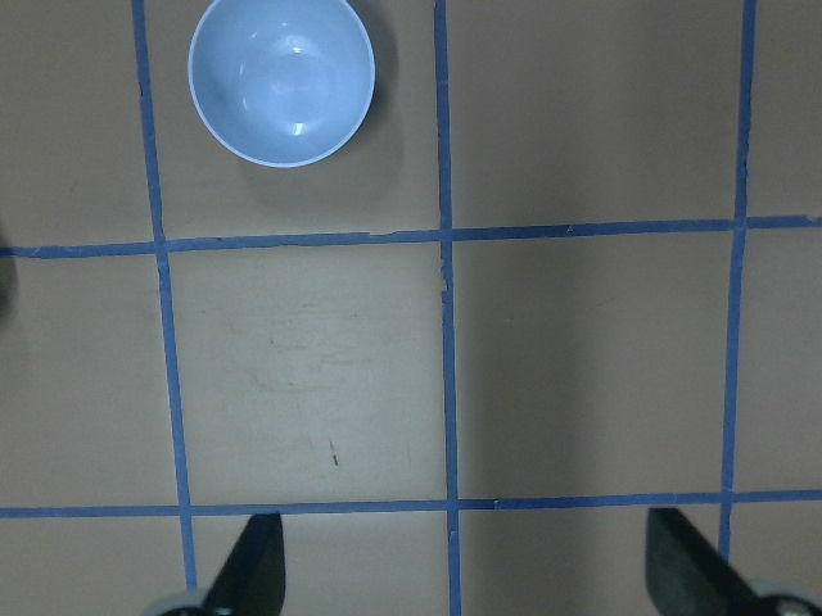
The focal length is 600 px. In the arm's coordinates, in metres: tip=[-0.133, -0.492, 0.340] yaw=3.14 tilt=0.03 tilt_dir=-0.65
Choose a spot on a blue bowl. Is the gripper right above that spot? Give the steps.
Blue bowl: at (280, 69)
Where the gripper would land: (440, 337)
Error right in the image: about -0.123 m
Error up in the image: about 0.219 m
Image right, in the arm's axes = (cos(yaw), sin(yaw)) = (cos(3.14), sin(3.14)) = (-1.000, 0.002)
Image up, in the arm's axes = (-sin(yaw), cos(yaw)) = (-0.002, -1.000)
Move = error right * image right + error up * image up = -0.123 * (-1.000, 0.002) + 0.219 * (-0.002, -1.000) = (0.123, -0.219) m
New position = tip + move = (-0.133, -0.492) + (0.123, -0.219) = (-0.010, -0.711) m
Distance to move = sqrt(0.123^2 + (-0.219)^2) = 0.251 m
Lined up (within 0.02 m)? 0.251 >= 0.02, so no
